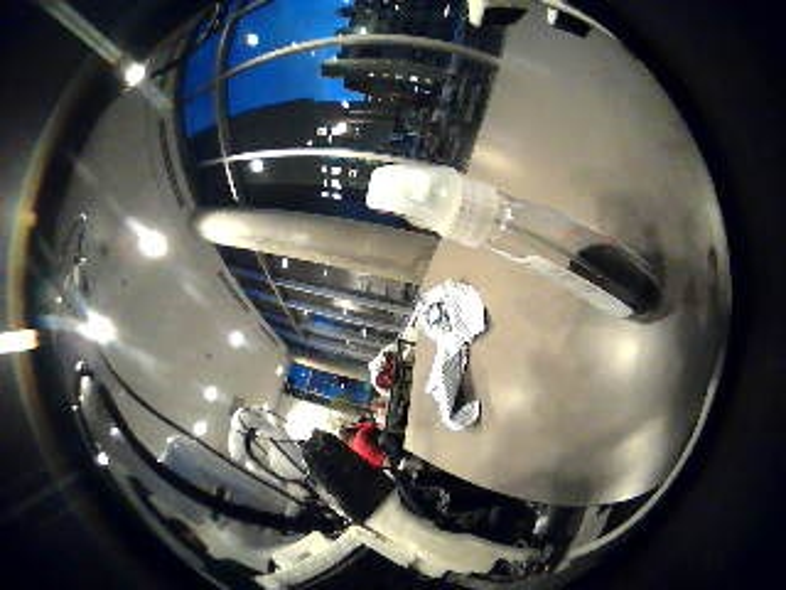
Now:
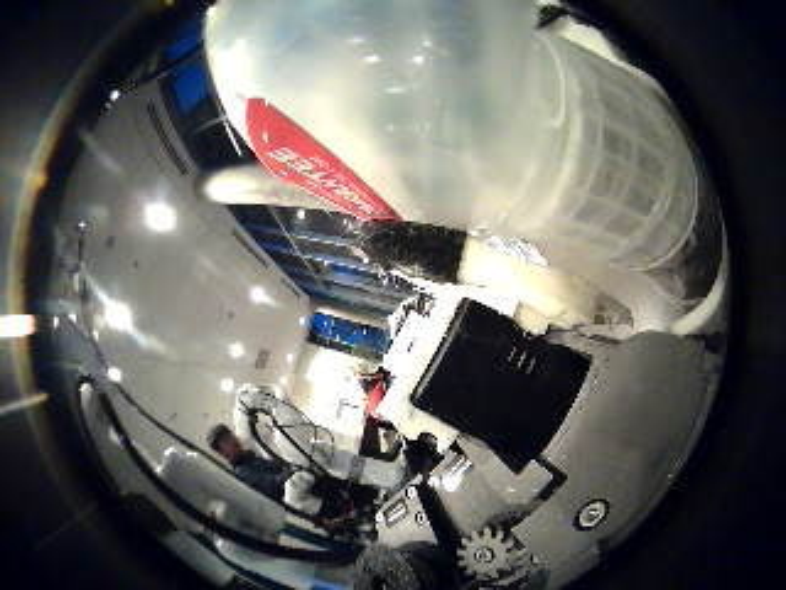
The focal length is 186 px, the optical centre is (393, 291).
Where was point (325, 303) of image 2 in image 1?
[302, 354]
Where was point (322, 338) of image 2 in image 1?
[299, 389]
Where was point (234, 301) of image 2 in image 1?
[214, 342]
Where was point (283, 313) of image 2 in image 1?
[261, 360]
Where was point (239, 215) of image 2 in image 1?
[227, 257]
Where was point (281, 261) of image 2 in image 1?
[262, 309]
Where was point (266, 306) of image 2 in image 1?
[245, 351]
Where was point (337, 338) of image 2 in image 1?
[314, 389]
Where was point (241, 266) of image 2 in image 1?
[224, 309]
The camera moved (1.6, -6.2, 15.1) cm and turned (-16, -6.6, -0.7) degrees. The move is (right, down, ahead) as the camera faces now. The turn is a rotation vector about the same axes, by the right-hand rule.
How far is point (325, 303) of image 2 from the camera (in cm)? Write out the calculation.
Match in image 1: (302, 354)
Lens distortion: small
With the camera's turn undone = (302, 354) rotated by (16, 6.6, 0.7) degrees = (331, 297)
Shift in x = 331 - 325 = 6 px, too small to triangulate
Estimated depth: about 631.7 cm
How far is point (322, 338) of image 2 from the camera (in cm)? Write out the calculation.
Match in image 1: (299, 389)
Lens distortion: too large to triangulate
Estimated depth: about 671.8 cm
